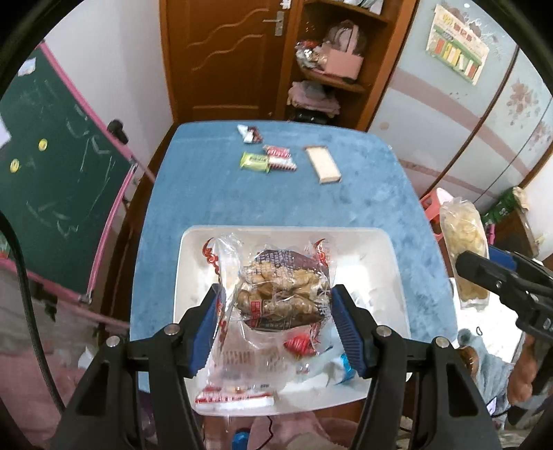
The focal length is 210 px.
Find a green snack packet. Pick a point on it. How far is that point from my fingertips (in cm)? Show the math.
Where the fingertips would meet: pixel (274, 290), depth ~ 13.1 cm
Green snack packet: pixel (252, 161), depth ~ 45.7 cm
Ahead = object depth - fingertip depth = 45.7 - 13.1 = 32.6 cm
Right of the fingertips ~ -5.0 cm
Down from the fingertips ~ -19.9 cm
Straight-line distance = sqrt(ahead**2 + right**2 + down**2) = sqrt(32.6**2 + (-5.0)**2 + (-19.9)**2) = 38.5 cm
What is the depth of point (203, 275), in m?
0.335
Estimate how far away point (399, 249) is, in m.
0.403
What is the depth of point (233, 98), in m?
1.367
